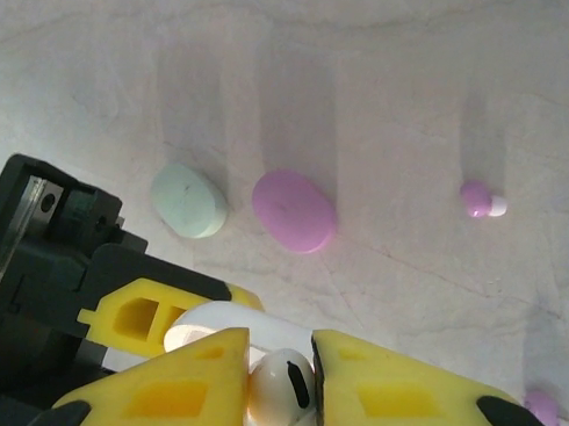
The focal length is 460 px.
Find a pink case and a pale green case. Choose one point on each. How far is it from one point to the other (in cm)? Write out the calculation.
Pink case: pixel (295, 210), depth ≈ 28.6 cm
Pale green case: pixel (188, 200), depth ≈ 31.7 cm
Difference in the image plane ≈ 7.3 cm
Depth difference = 31.7 - 28.6 = 3.1 cm
Total distance = √(difference in the image plane² + depth difference²) = √(7.3² + 3.1²) = 7.9 cm
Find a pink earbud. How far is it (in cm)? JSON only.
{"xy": [480, 201], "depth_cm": 25.9}
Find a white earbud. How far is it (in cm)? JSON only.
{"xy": [282, 391], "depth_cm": 8.7}
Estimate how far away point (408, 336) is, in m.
0.278
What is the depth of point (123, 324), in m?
0.122
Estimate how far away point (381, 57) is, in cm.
30.2
